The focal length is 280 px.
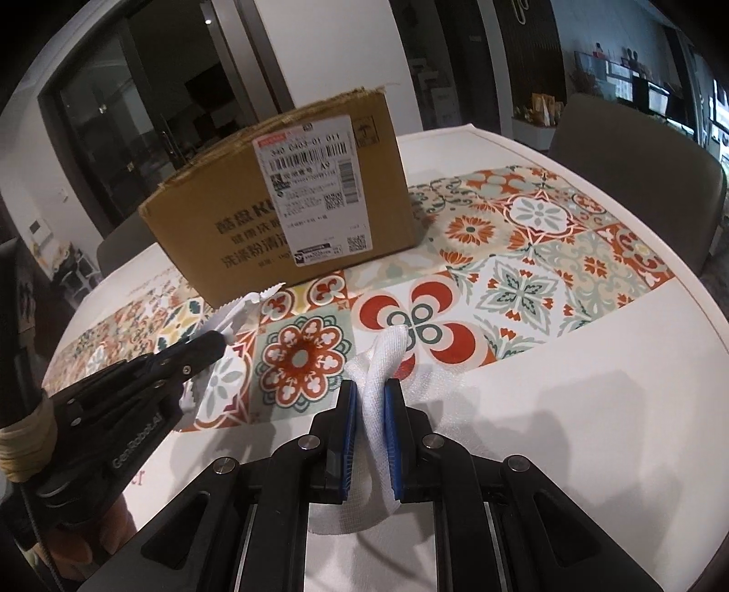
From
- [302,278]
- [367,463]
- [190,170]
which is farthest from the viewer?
[302,278]

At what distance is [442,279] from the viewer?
0.228m

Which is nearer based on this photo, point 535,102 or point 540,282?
point 540,282

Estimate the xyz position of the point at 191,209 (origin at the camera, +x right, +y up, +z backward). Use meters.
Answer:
(-0.146, 0.087, -0.187)

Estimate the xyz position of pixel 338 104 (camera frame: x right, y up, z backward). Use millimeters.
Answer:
(-21, 146, -155)

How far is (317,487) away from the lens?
2.44 inches

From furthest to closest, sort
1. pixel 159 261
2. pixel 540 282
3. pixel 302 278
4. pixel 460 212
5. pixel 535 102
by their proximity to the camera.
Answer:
pixel 535 102, pixel 159 261, pixel 460 212, pixel 302 278, pixel 540 282

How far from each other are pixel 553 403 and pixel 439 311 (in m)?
0.107

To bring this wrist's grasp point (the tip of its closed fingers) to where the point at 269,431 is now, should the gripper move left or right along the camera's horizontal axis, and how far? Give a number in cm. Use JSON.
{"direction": "left", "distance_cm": 7.1}

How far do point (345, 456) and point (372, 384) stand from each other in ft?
0.129

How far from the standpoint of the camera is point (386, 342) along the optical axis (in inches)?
4.78

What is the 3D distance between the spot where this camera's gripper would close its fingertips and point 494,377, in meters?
0.085

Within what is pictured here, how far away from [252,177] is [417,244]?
0.163m

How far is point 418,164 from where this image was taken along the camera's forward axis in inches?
16.15

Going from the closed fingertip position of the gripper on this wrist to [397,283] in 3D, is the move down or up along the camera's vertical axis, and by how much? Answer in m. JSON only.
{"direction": "up", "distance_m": 0.062}

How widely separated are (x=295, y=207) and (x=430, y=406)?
0.179 metres

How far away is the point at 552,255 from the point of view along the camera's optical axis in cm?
21.3

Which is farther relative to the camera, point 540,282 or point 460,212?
point 460,212

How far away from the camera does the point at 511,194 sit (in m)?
0.292

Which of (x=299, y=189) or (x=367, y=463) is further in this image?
(x=299, y=189)

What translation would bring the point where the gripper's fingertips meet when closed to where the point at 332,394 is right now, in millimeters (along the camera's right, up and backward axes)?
(-25, -18, -55)

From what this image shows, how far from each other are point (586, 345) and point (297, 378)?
0.212 meters

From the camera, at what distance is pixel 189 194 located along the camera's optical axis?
0.177 metres

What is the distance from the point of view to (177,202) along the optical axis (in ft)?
0.586

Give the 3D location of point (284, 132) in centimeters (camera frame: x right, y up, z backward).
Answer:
(-6.0, 12.9, -16.3)

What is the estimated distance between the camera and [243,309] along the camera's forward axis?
0.167m

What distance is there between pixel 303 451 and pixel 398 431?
0.029 meters
